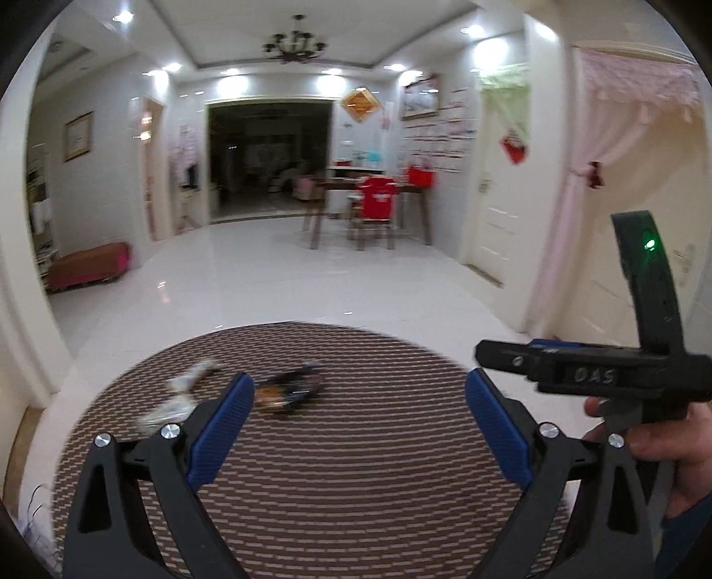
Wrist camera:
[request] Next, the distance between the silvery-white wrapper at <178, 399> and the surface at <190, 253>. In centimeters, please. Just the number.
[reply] 325.3
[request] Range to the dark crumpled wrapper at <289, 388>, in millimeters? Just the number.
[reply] 299
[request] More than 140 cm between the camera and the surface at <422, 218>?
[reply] yes
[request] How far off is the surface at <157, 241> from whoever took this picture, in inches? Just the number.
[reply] 132.5
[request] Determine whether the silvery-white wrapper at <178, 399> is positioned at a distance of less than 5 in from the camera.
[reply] no
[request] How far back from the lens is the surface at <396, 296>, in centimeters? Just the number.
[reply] 217.6
